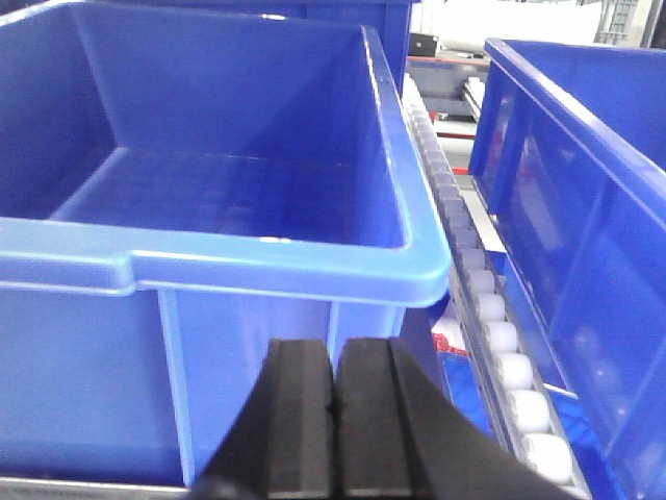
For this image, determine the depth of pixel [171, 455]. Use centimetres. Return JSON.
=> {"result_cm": 26.5}
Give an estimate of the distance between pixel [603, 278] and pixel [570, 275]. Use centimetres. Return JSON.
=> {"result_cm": 3.5}
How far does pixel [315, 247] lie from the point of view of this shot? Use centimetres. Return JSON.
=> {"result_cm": 19.4}
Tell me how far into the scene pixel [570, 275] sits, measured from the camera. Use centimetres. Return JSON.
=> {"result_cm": 37.1}
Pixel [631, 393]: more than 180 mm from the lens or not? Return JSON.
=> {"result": true}
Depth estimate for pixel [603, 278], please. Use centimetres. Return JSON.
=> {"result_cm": 33.6}
